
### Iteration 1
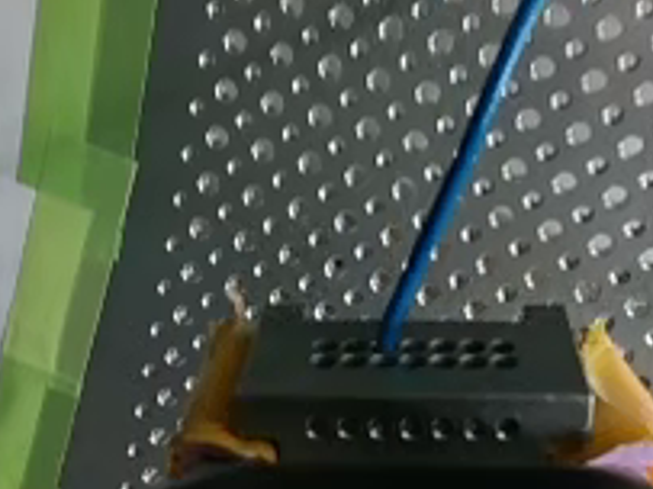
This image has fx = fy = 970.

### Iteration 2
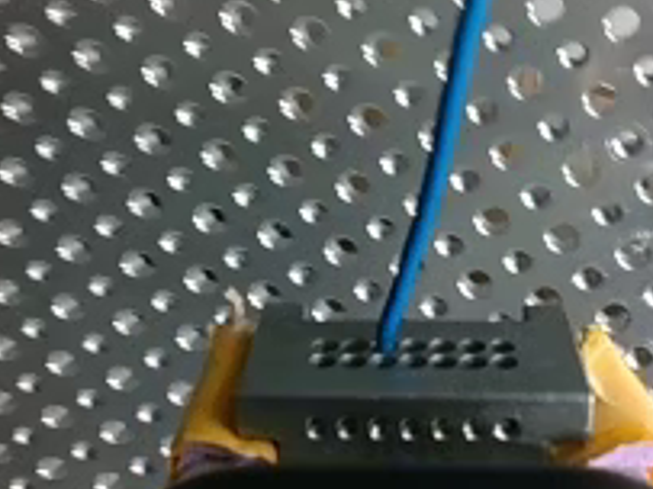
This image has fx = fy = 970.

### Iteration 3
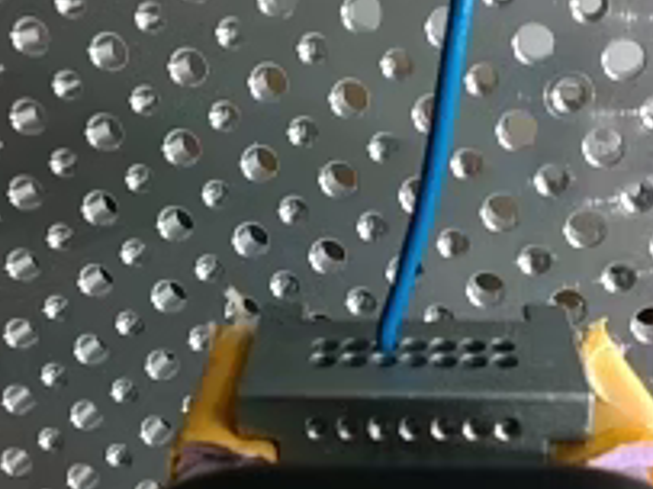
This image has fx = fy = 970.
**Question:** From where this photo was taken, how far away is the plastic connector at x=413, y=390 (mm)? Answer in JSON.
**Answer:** {"answer_mm": 114}

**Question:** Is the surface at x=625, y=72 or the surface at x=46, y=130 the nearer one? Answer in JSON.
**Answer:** {"answer": "surface at x=625, y=72"}

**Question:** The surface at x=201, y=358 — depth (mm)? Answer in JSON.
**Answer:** {"answer_mm": 259}

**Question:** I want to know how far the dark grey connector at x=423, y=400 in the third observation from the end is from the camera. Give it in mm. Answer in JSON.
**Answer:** {"answer_mm": 114}

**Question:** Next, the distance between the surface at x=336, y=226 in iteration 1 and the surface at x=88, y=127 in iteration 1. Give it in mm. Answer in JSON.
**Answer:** {"answer_mm": 112}

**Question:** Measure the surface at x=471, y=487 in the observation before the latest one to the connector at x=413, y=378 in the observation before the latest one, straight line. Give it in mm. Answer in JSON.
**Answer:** {"answer_mm": 37}

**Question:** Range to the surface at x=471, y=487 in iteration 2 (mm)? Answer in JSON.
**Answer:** {"answer_mm": 80}

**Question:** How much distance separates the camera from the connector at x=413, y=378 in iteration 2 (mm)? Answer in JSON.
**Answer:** {"answer_mm": 116}

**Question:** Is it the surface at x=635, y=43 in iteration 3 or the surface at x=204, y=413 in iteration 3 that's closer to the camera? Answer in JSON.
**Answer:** {"answer": "surface at x=204, y=413 in iteration 3"}

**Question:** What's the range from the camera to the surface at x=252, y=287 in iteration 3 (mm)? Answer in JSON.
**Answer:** {"answer_mm": 249}

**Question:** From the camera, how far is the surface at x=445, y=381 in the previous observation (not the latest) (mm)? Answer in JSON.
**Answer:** {"answer_mm": 115}

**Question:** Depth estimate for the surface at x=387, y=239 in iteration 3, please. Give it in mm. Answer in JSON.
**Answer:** {"answer_mm": 236}

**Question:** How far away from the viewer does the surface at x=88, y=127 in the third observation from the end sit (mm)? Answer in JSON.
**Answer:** {"answer_mm": 410}

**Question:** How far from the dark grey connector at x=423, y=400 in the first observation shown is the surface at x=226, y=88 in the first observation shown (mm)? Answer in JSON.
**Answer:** {"answer_mm": 294}

